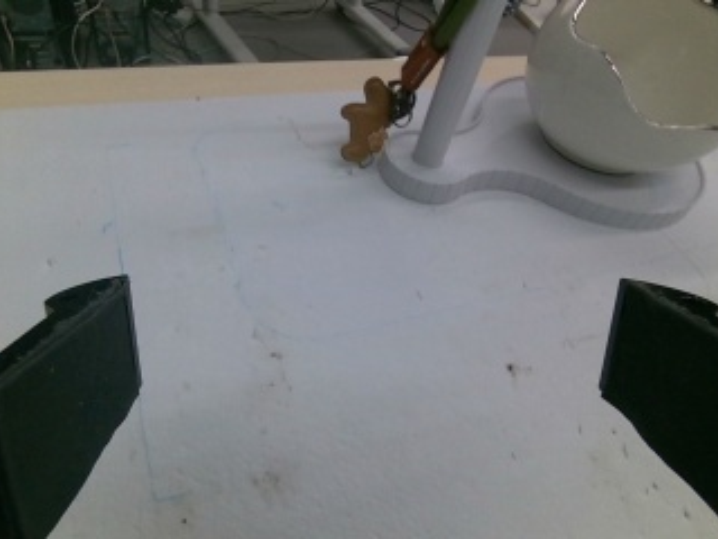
The distance between the lens and the spot at pixel (x=505, y=221) is 31.7 cm.
The camera sees the spot at pixel (x=526, y=461) at a depth of 21.6 cm.
The z-distance from the camera to the spot at pixel (x=452, y=439) is 21.4 cm.
The range from the camera to the spot at pixel (x=436, y=140) is 30.3 cm.
Relative to the camera, the spot at pixel (x=575, y=192) sits at a depth of 32.8 cm.
